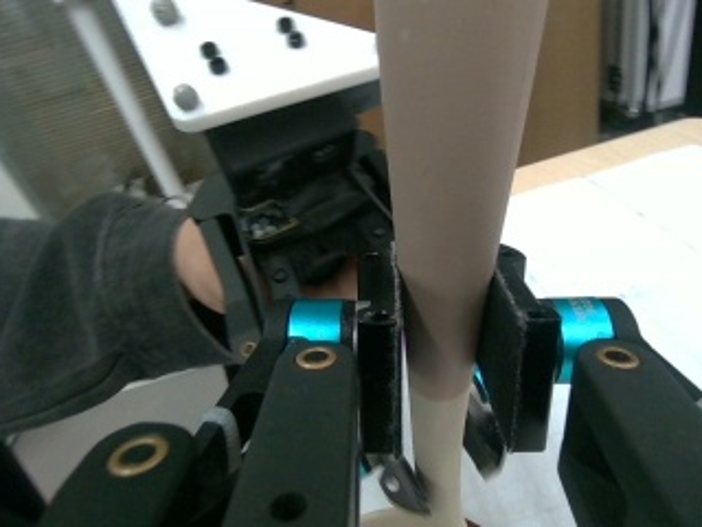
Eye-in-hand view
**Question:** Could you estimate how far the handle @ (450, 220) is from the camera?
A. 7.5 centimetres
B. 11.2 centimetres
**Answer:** A

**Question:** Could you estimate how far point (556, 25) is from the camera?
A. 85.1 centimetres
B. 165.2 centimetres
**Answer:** B

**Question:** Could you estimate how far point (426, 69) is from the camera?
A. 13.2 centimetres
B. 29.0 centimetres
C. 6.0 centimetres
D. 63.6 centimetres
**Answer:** C

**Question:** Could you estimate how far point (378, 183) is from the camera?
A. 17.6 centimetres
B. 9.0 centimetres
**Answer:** A

